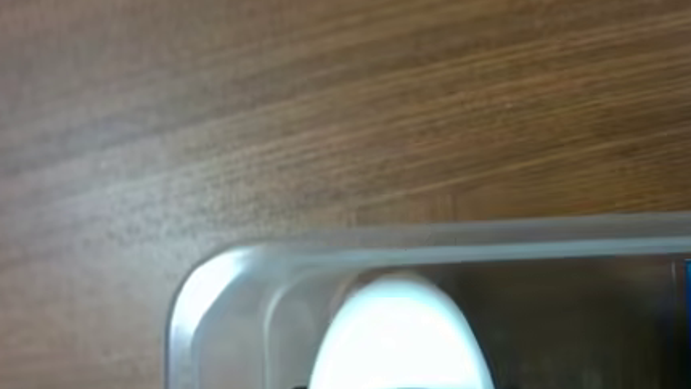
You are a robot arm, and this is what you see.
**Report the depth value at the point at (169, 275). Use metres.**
approx. 0.211 metres

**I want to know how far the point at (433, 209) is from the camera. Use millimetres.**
approx. 192 millimetres

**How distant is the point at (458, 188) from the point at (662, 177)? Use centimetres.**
approx. 7.4 centimetres

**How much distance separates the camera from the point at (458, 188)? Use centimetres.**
approx. 19.1 centimetres

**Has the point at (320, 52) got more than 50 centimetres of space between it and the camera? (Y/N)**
N

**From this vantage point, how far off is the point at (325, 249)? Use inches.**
approx. 7.8 inches

